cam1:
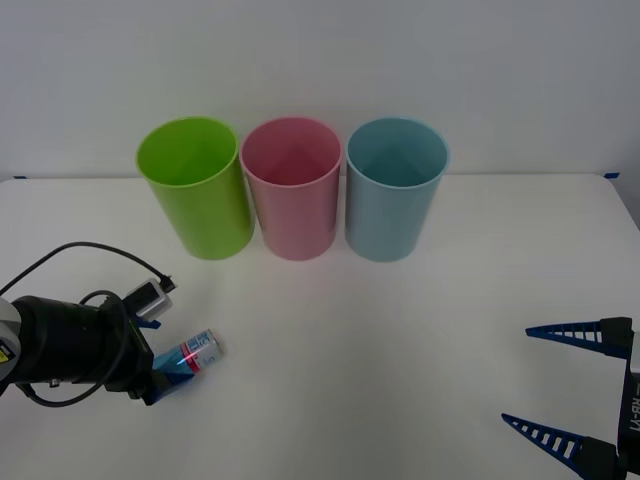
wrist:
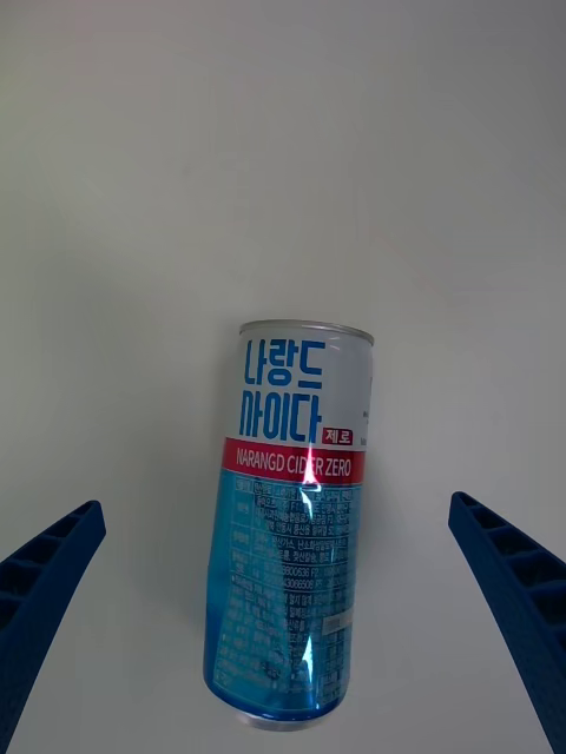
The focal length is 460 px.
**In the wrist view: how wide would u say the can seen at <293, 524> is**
5.2 cm

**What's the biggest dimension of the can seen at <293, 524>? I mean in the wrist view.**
12.9 cm

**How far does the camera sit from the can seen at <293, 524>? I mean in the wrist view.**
14.9 cm

